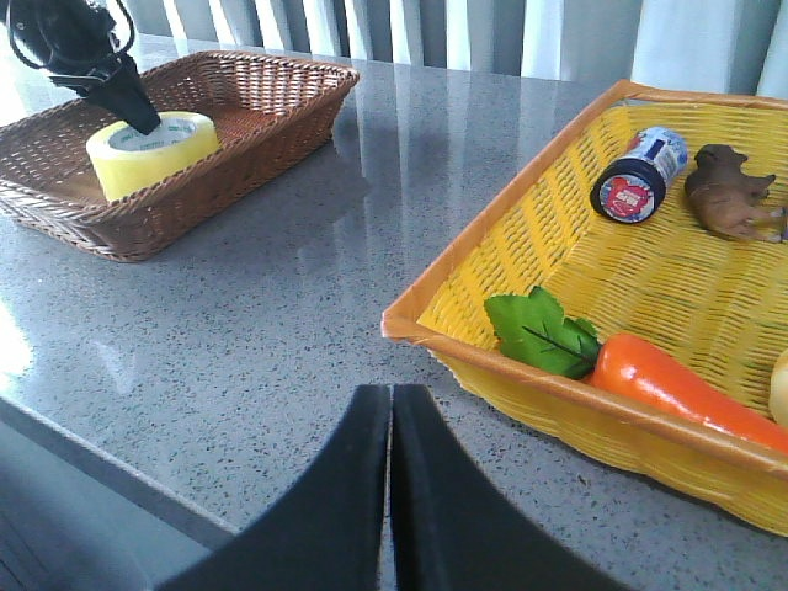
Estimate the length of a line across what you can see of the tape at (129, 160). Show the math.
Physical size: about 11.2 cm
Opposite edges: (95, 169), (211, 121)
Size in the image = sqrt((211 - 95)^2 + (169 - 121)^2) = 126 px
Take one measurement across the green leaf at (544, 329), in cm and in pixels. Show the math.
Physical size: about 6.5 cm
Opposite edges: (485, 307), (598, 350)
Size in the image = sqrt((598 - 485)^2 + (350 - 307)^2) = 121 px
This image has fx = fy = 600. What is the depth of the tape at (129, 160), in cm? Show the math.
Depth = focal length * physical size / size in the image = 600 * 11.2 / 126 = 53.3 cm
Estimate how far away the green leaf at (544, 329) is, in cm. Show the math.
Depth = focal length * physical size / size in the image = 600 * 6.5 / 121 = 32.2 cm
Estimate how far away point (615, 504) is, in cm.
29.5
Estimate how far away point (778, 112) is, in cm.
48.9
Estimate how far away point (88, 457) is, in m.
0.350
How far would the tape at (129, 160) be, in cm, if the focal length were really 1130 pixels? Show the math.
Depth = focal length * physical size / size in the image = 1130 * 11.2 / 126 = 100.4 cm
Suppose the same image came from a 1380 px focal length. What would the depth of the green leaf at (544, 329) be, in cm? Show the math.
Depth = focal length * physical size / size in the image = 1380 * 6.5 / 121 = 74.1 cm
